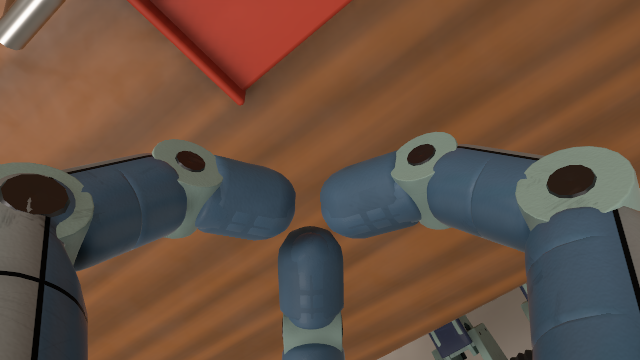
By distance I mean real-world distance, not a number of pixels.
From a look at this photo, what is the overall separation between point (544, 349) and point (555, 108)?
0.357 metres

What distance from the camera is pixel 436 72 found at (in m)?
0.345

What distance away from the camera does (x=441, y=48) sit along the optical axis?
1.098 ft

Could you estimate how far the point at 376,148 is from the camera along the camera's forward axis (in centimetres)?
38.1

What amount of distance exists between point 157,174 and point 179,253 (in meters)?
0.362

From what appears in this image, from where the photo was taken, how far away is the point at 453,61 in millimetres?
341

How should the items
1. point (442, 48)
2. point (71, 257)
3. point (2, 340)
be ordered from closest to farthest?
point (2, 340), point (71, 257), point (442, 48)

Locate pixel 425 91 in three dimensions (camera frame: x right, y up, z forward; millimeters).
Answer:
(80, 67, 354)

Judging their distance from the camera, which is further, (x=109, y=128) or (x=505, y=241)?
(x=109, y=128)

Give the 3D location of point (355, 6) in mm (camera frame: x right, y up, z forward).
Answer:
(24, 116, 313)

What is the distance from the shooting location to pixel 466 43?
334 mm

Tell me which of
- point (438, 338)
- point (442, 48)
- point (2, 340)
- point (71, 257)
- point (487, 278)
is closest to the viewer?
point (2, 340)

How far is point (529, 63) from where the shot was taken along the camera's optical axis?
0.347 meters

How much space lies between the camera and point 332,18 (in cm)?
31.6

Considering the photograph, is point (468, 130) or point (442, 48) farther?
point (468, 130)

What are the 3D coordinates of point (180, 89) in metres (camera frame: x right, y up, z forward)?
(-0.101, 0.065, 0.339)

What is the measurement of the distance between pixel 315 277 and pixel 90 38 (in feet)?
0.891

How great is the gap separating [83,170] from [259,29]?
0.803ft

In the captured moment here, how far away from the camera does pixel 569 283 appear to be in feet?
0.206

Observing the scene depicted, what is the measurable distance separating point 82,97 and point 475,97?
29.1 cm

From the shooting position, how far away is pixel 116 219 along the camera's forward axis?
8.2 cm

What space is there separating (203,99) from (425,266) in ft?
0.890

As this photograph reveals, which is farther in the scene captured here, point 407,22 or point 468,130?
point 468,130
